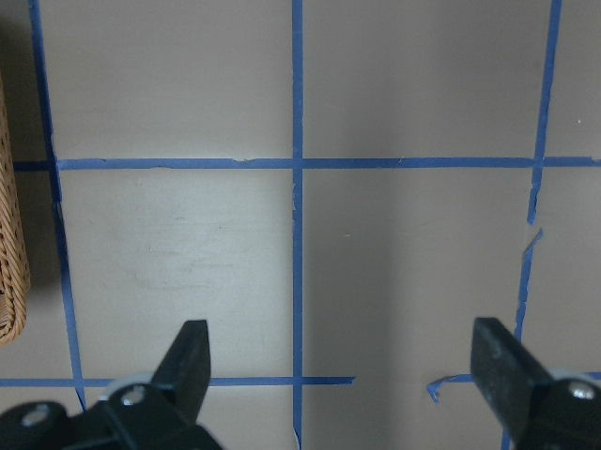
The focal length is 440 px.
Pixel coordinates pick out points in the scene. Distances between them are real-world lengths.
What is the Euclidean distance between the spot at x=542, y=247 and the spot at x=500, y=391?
15.1 in
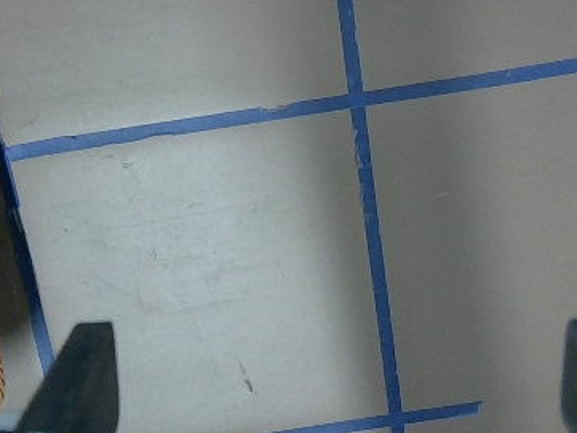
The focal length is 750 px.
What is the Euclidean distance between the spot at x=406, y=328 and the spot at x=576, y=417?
15.9 in
